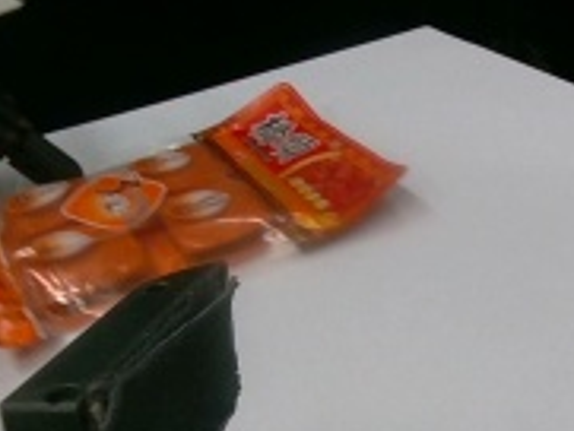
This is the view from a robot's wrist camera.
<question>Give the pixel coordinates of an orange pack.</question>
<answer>(103, 232)</answer>
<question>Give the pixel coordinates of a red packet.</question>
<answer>(302, 156)</answer>
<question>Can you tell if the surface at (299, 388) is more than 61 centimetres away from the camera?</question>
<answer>no</answer>
